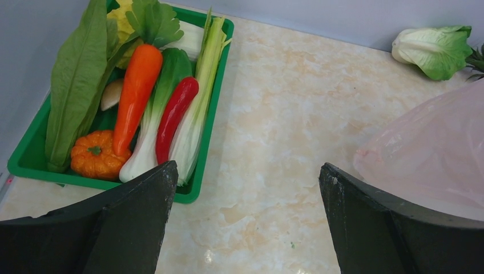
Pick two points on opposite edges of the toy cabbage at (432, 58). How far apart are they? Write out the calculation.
Physical span ≈ 12.1 cm
Opposite edges: (430, 27), (434, 80)
Apparent span = √((434 - 430)² + (80 - 27)²) = 53 px
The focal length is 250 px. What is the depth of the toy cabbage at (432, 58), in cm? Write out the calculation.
Depth = focal length × physical span / apparent span = 250 × 12.1 / 53 = 57.1 cm
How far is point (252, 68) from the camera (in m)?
0.53
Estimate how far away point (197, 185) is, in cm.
34.6
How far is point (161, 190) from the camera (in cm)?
12.4
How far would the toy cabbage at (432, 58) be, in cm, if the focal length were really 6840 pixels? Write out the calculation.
Depth = focal length × physical span / apparent span = 6840 × 12.1 / 53 = 1561.6 cm
